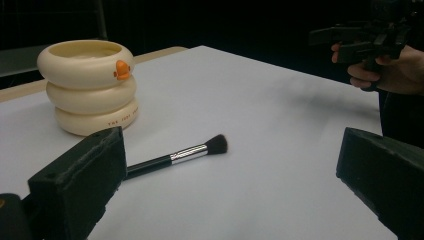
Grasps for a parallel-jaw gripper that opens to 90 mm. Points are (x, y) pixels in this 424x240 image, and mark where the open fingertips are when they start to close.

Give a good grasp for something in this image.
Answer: [[176, 149], [188, 170]]

